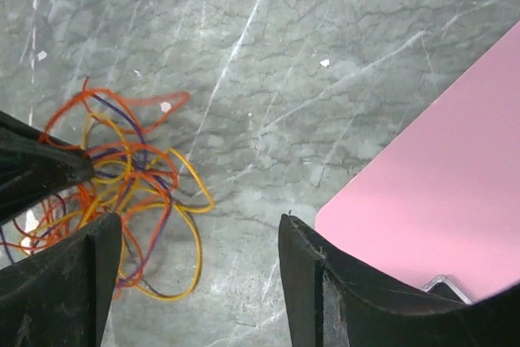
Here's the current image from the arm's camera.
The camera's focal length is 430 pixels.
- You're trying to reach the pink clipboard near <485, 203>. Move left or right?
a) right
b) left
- a)
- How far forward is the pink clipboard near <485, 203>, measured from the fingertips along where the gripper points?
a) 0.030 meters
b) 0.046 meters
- a)
